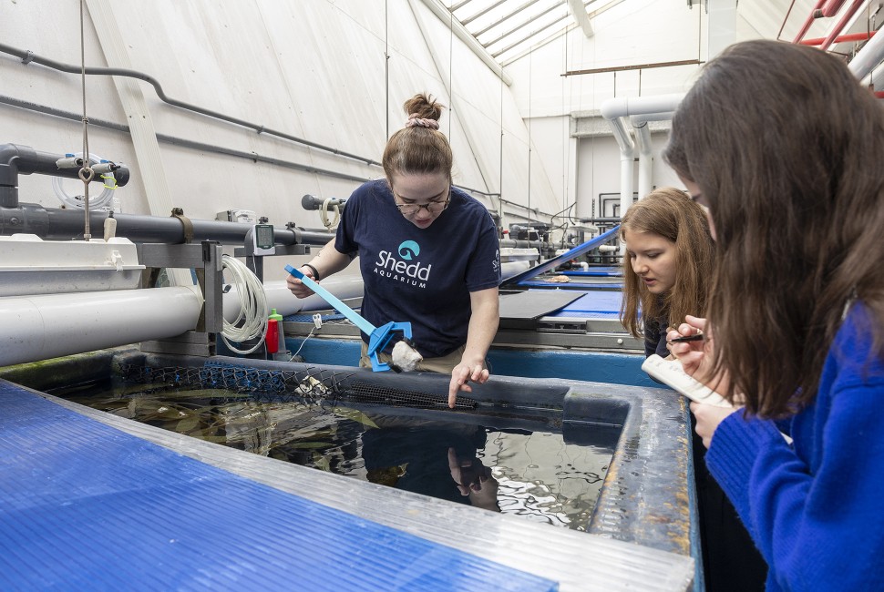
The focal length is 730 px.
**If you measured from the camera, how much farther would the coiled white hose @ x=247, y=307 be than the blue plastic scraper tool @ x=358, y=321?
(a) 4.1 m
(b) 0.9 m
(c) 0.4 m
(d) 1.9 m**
(c)

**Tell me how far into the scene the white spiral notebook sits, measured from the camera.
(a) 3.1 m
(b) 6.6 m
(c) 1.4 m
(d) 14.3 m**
(c)

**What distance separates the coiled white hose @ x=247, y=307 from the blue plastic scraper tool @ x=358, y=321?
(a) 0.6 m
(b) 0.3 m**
(a)

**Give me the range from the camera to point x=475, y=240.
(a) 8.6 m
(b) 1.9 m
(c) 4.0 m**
(b)

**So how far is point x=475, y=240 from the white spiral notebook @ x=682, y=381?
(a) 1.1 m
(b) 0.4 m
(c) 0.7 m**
(c)

